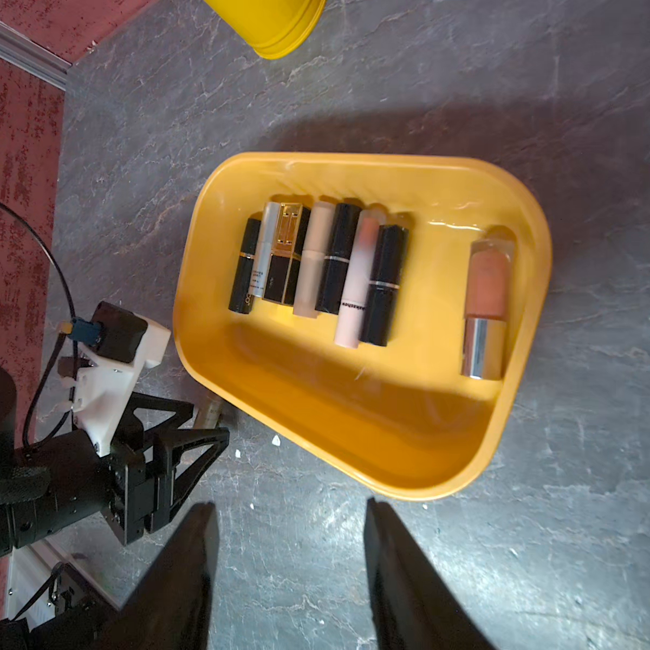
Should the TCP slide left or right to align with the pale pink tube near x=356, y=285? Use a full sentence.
The pale pink tube near x=356, y=285 lies to the gripper's right.
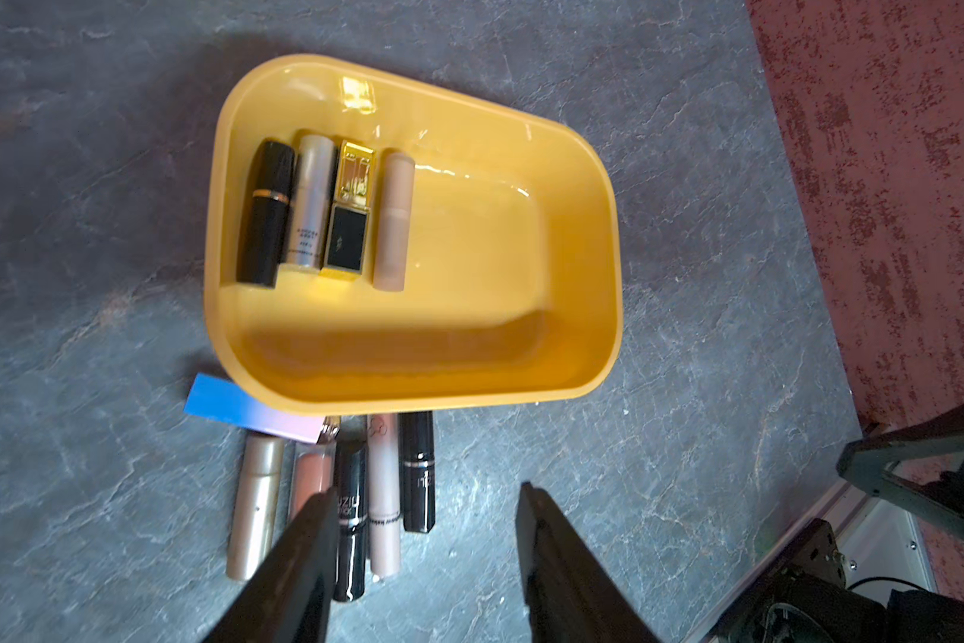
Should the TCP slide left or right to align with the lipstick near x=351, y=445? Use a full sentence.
The lipstick near x=351, y=445 lies to the gripper's left.
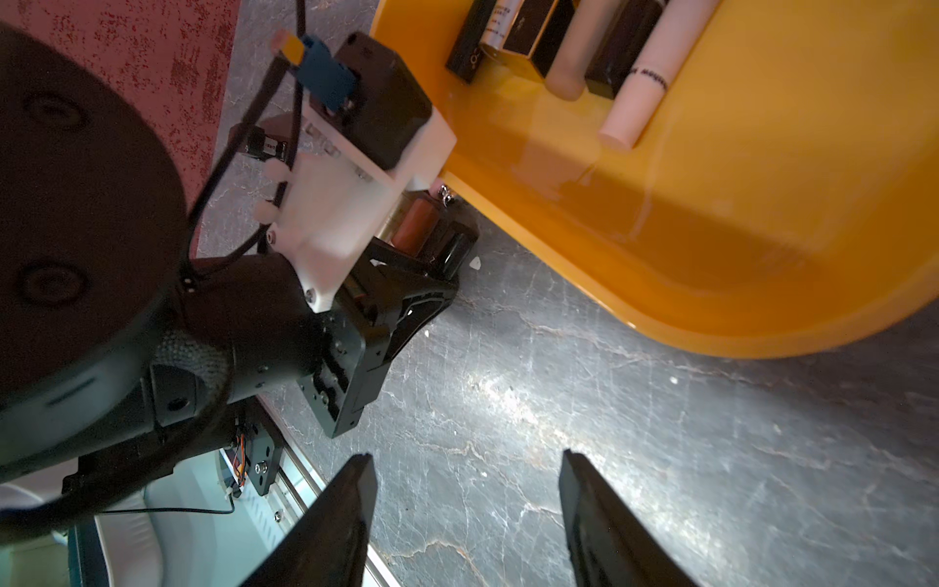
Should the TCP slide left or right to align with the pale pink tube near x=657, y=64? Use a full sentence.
The pale pink tube near x=657, y=64 lies to the gripper's right.
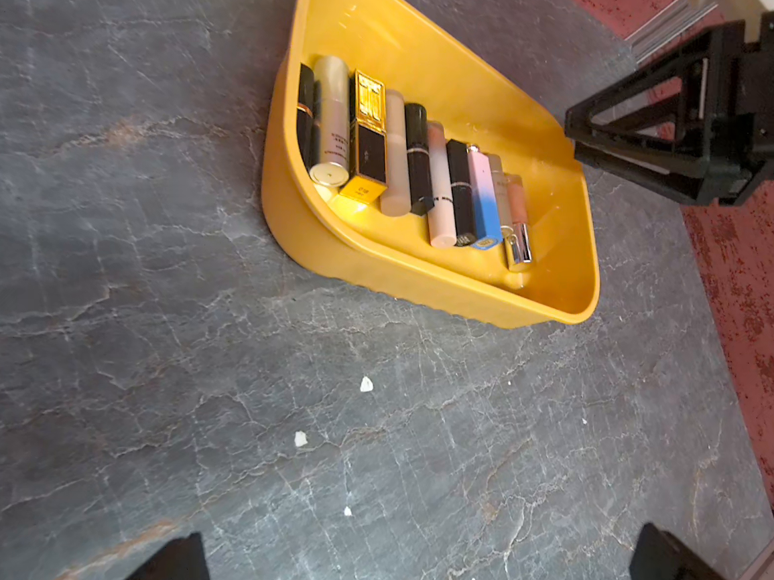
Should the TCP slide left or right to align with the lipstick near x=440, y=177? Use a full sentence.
The lipstick near x=440, y=177 lies to the gripper's right.
